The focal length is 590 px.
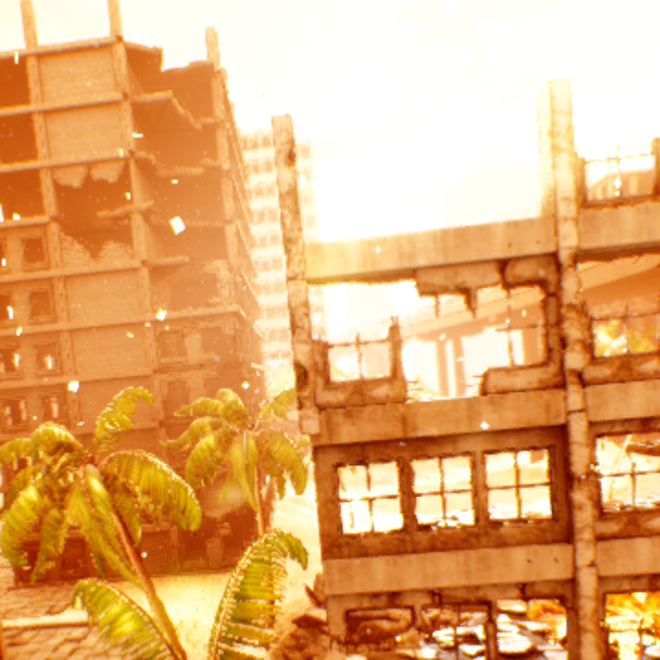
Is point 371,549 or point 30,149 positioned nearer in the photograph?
point 371,549

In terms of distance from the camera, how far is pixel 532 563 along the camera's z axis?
11.3m

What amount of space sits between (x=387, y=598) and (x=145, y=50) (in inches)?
1375

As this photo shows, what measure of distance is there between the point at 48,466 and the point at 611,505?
2340cm

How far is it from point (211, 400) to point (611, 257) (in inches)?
721

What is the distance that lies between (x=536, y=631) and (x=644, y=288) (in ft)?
164

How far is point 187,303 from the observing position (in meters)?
44.1

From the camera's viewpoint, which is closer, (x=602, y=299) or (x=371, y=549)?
(x=371, y=549)

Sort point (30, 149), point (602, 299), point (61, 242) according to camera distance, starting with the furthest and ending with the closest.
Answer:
1. point (602, 299)
2. point (30, 149)
3. point (61, 242)

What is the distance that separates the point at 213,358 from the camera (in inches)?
1335

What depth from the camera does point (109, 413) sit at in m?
18.1

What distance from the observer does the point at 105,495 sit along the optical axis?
1703 cm

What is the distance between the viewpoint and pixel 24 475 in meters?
19.5

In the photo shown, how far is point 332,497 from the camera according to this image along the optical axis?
11340 mm

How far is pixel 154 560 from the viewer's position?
32748 millimetres

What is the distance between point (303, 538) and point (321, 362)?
1243 inches

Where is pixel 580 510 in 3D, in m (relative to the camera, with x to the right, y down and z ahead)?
(4.71, 3.52, 11.44)

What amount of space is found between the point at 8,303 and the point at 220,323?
578 inches

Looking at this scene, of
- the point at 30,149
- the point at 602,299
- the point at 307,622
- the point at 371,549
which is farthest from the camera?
the point at 602,299

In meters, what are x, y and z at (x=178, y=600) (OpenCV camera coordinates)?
(-8.10, 14.48, 28.75)

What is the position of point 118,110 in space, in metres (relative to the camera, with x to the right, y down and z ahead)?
(-12.35, -12.25, 34.96)

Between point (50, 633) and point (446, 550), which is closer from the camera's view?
point (446, 550)

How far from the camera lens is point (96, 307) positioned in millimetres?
33911
